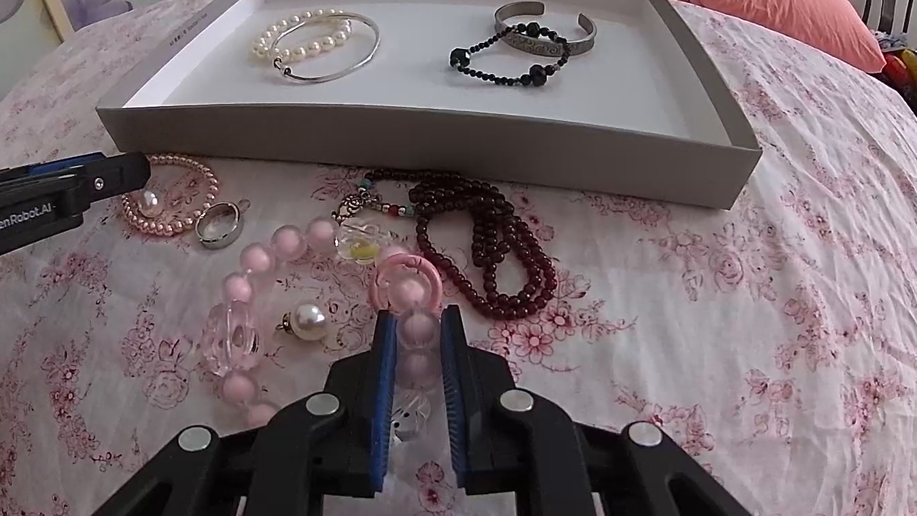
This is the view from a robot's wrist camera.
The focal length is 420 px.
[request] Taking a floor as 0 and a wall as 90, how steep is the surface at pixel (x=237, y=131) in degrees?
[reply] 87 degrees
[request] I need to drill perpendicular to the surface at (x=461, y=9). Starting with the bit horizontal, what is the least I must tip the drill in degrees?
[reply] 87 degrees
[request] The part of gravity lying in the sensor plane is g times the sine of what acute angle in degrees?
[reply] 34 degrees
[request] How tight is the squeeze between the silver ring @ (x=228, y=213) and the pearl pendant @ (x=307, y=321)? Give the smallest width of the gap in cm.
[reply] 4.6 cm
